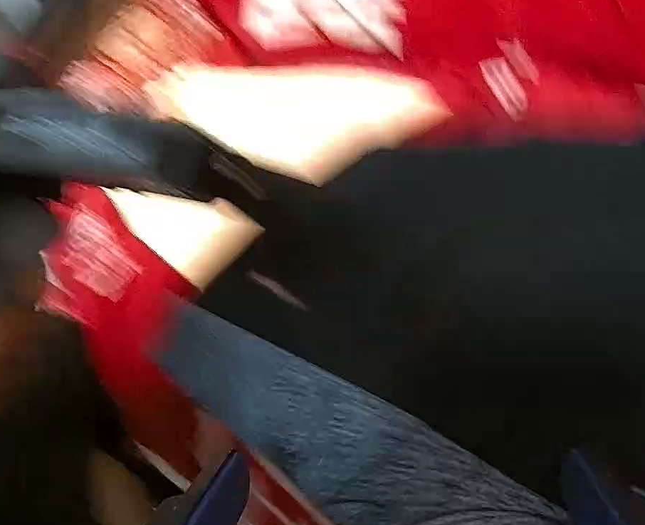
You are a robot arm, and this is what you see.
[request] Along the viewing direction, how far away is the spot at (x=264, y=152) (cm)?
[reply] 47.4 cm.
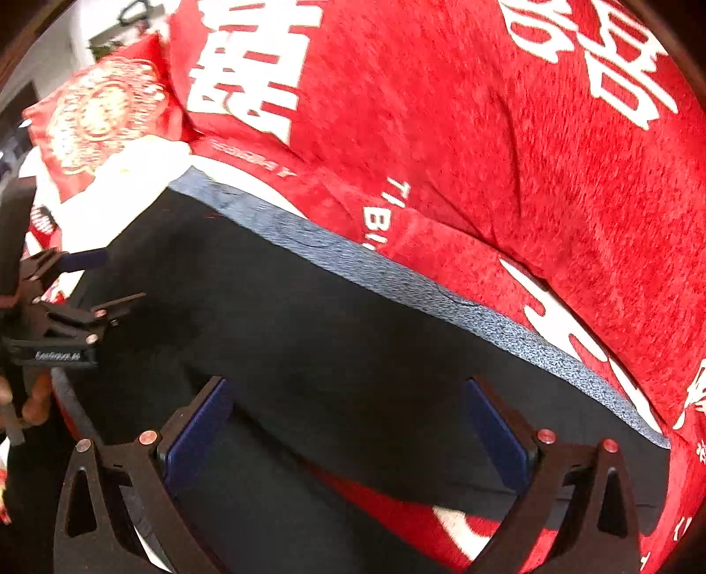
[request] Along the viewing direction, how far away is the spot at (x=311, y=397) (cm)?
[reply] 18.8 cm.
